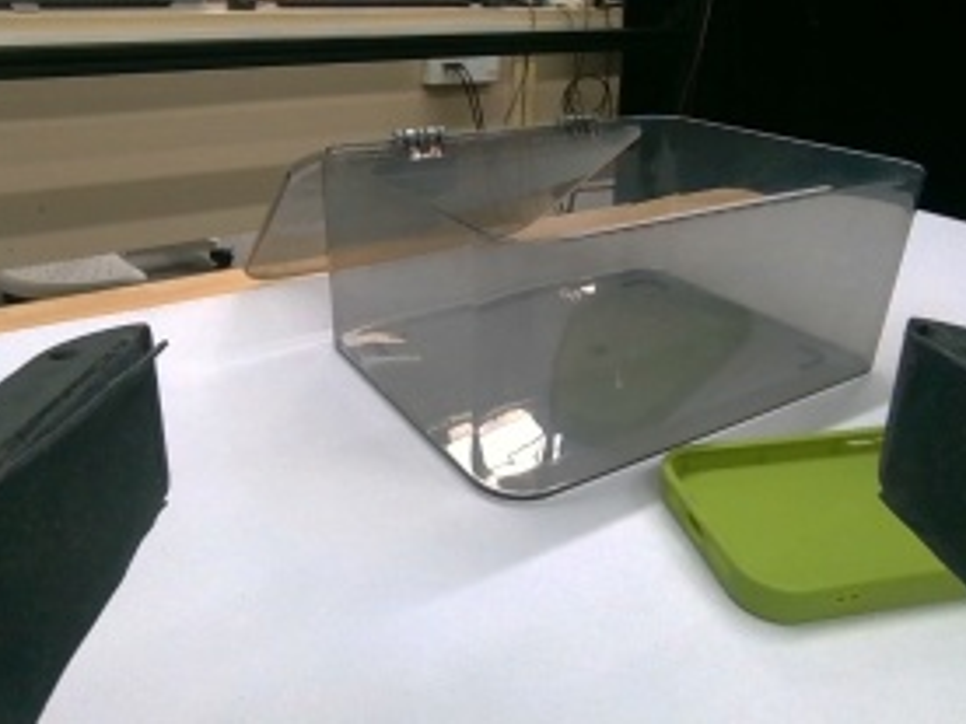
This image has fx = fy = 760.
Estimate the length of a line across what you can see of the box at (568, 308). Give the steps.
Actual size ≈ 25.3 cm
Endpoints: (333, 323), (889, 288)
Apparent size = √((889 − 333)² + (323 − 288)²) = 557 px
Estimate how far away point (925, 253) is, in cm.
52.8
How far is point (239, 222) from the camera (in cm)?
149.9
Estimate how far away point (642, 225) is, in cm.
24.6
